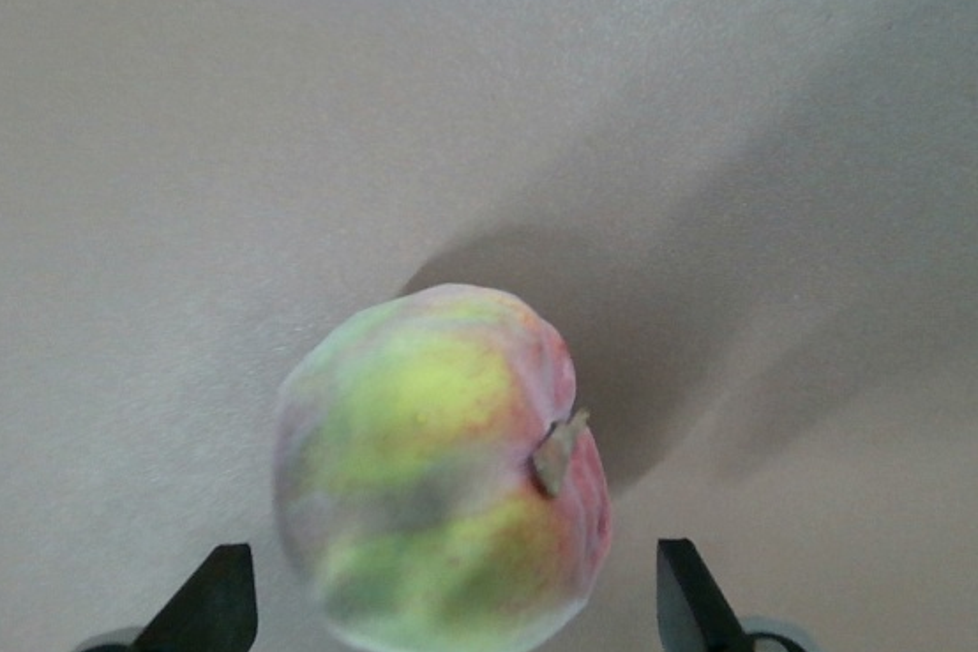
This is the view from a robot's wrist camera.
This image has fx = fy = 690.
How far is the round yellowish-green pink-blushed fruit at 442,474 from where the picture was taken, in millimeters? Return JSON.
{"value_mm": 109}
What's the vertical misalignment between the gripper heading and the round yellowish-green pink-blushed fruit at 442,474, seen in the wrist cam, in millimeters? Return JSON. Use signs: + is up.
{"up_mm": 39}
